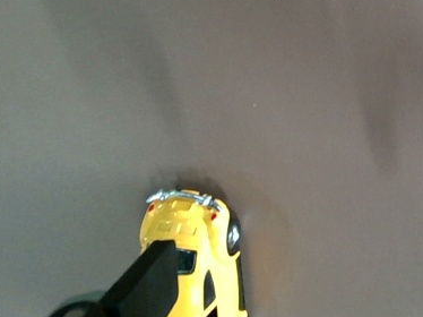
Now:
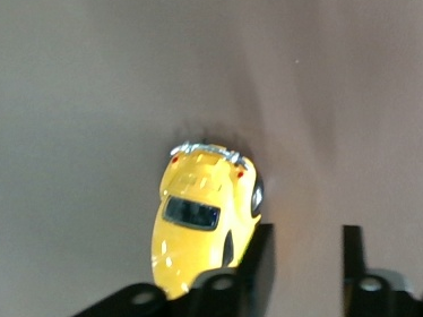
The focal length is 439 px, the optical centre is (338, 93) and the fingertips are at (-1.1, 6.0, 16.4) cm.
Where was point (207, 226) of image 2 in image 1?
[186, 270]
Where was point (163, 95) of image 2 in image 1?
[135, 147]
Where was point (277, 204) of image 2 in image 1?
[255, 240]
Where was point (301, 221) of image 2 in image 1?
[279, 253]
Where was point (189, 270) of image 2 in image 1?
[174, 312]
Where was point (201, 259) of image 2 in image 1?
[184, 302]
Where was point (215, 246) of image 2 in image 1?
[195, 287]
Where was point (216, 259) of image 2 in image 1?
[197, 300]
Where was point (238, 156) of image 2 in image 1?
[210, 199]
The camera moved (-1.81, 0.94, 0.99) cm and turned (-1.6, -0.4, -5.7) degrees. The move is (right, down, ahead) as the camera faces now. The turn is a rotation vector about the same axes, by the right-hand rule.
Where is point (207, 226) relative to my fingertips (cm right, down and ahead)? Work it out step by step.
Same point in image 1: (186, 270)
Lens distortion: small
Without the rotation = (186, 270) rotated by (1.6, 0.4, 5.7) degrees = (175, 240)
Shift in x = 175 - 207 = -32 px
Pixels from centre = 175 - 338 = -163 px
Depth = (focal length * move right - pixels from centre * move ahead) / shift = (439 * (-1.81) - (-163) * 0.99) / (-32) = (-794.59 - (-161.37)) / (-32) = -633.22 / (-32) = 19.8 cm
Right of the camera = (x - centre x) * depth / focal length = (207 - 338) * 19.8 / 439 = -5.9 cm
Down from the camera = (y - centre y) * depth / focal length = (226 - 93) * 19.8 / 439 = 6.0 cm
From the fingertips = (right, down, depth) - fingertips = (-5.9, 6.0, 19.8) - (-1.1, 6.0, 16.4) = (-4.8, 0.0, 3.4) cm
Is that point where the fingertips would close? no
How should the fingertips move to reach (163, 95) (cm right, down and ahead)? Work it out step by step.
Same point in image 1: (135, 147)
Lens distortion: small
Without the rotation = (135, 147) rotated by (1.6, 0.4, 5.7) degrees = (135, 114)
Shift in x = 135 - 163 = -28 px
Pixels from centre = 135 - 338 = -203 px
Depth = (focal length * move right - pixels from centre * move ahead) / shift = (439 * (-1.81) - (-203) * 0.99) / (-28) = (-794.59 - (-200.97)) / (-28) = -593.62 / (-28) = 21.2 cm
Right of the camera = (x - centre x) * depth / focal length = (163 - 338) * 21.2 / 439 = -8.5 cm
Down from the camera = (y - centre y) * depth / focal length = (95 - 93) * 21.2 / 439 = 0.1 cm
From the fingertips = (right, down, depth) - fingertips = (-8.5, 0.1, 21.2) - (-1.1, 6.0, 16.4) = (-7.4, -5.9, 4.8) cm
Is that point where the fingertips would close? no
